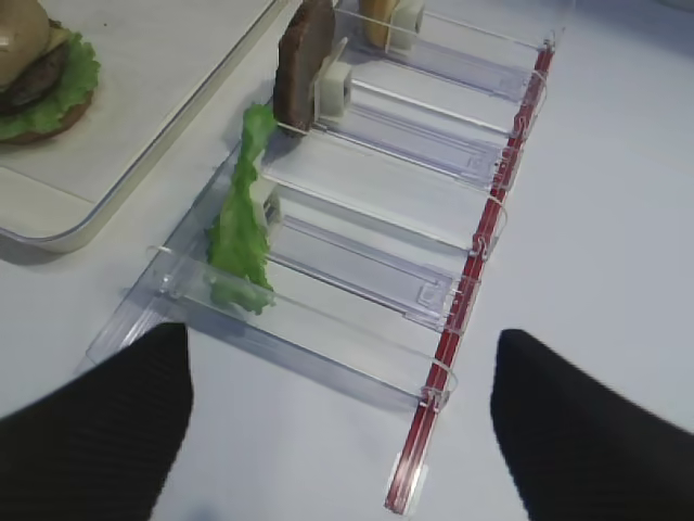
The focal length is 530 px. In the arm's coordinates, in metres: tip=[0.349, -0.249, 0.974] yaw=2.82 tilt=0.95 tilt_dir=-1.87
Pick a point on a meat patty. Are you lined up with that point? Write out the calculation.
Meat patty: pixel (33, 88)
Going straight down, the gripper lands at: (351, 480)
Gap right in the picture: about -0.211 m
Gap up in the picture: about 0.231 m
Picture right, in the arm's axes = (cos(yaw), sin(yaw)) = (cos(2.82), sin(2.82)) = (-0.949, 0.316)
Picture up, in the arm's axes = (-sin(yaw), cos(yaw)) = (-0.316, -0.949)
Move = gap right * picture right + gap up * picture up = -0.211 * (-0.949, 0.316) + 0.231 * (-0.316, -0.949) = (0.127, -0.286) m
Goal = tip + move = (0.349, -0.249) + (0.127, -0.286) = (0.476, -0.535) m
Distance to move = sqrt(0.127^2 + (-0.286)^2) = 0.313 m
Lined up (within 0.02 m)? 0.313 >= 0.02, so no
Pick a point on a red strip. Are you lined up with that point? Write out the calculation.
Red strip: pixel (477, 262)
Going straight down, the gripper lands at: (351, 480)
Gap right in the picture: about 0.082 m
Gap up in the picture: about 0.133 m
Picture right, in the arm's axes = (cos(yaw), sin(yaw)) = (cos(2.82), sin(2.82)) = (-0.949, 0.316)
Picture up, in the arm's axes = (-sin(yaw), cos(yaw)) = (-0.316, -0.949)
Move = gap right * picture right + gap up * picture up = 0.082 * (-0.949, 0.316) + 0.133 * (-0.316, -0.949) = (-0.120, -0.100) m
Goal = tip + move = (0.349, -0.249) + (-0.120, -0.100) = (0.229, -0.349) m
Distance to move = sqrt((-0.120)^2 + (-0.100)^2) = 0.156 m
Lined up (within 0.02 m)? 0.156 >= 0.02, so no
